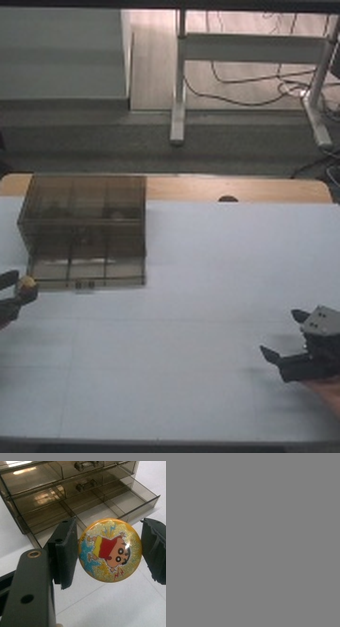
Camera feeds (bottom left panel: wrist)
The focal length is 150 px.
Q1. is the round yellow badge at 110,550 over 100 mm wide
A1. no

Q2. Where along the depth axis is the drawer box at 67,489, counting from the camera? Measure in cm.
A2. 22.4 cm, roughly.

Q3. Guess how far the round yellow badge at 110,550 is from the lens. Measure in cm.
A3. The depth is 10.3 cm.

